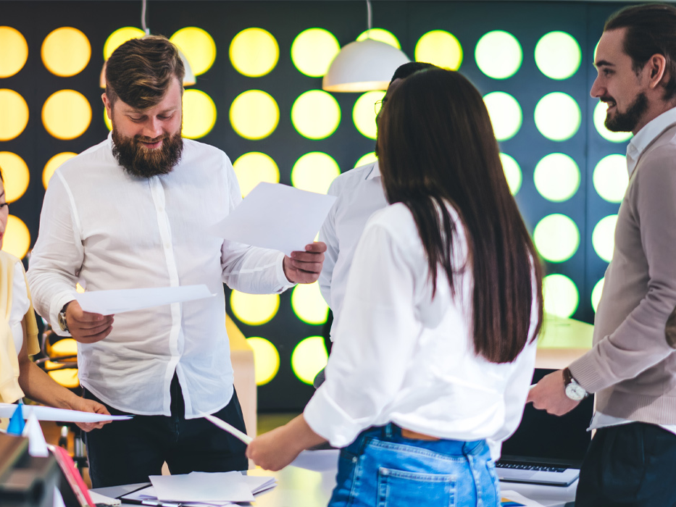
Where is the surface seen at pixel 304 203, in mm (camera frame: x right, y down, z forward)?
(-69, -101, 1600)

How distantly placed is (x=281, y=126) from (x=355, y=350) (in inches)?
187

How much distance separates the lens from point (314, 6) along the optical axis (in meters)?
5.79

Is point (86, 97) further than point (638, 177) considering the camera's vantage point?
Yes

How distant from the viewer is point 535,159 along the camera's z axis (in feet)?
20.3

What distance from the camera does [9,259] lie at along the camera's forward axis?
1.91 metres

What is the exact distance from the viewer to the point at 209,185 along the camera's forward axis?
1972 mm

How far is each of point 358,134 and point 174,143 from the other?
4.10 metres

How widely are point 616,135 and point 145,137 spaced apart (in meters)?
5.19

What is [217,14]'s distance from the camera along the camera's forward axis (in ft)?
18.5

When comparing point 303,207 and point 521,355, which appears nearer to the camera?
point 521,355

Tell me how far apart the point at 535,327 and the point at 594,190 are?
529cm

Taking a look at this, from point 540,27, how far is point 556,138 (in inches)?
32.6

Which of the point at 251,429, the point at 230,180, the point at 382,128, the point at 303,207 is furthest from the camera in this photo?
the point at 251,429

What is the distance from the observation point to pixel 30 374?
6.16 feet

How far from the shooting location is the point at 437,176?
1.23 m

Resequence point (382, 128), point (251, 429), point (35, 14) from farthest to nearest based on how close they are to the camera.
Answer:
1. point (35, 14)
2. point (251, 429)
3. point (382, 128)

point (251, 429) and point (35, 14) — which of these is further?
point (35, 14)

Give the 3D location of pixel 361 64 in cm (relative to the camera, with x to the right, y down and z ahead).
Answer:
(11, -98, 416)

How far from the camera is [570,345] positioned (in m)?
4.10

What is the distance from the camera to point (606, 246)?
6389mm

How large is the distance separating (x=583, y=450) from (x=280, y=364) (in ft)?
12.5

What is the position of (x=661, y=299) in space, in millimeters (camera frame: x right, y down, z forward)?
(605, 87, 1618)
